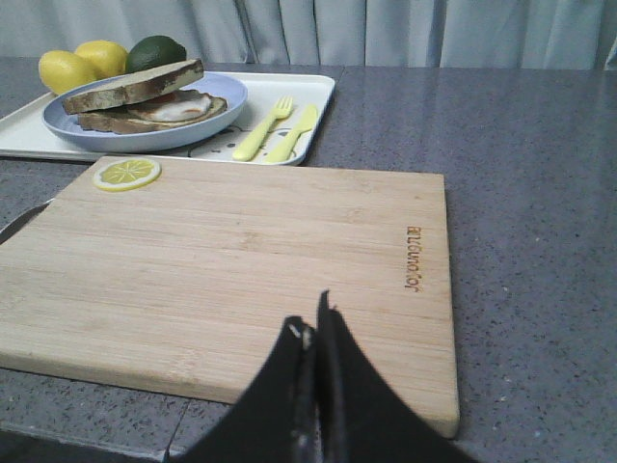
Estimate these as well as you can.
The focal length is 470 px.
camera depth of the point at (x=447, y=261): 32.2 centimetres
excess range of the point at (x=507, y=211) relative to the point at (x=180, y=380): 14.1 centimetres
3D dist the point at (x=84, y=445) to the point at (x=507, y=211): 34.2 centimetres
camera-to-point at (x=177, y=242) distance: 35.1 centimetres
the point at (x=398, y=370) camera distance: 25.2 centimetres
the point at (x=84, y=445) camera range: 24.4 centimetres
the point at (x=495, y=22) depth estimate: 67.0 centimetres
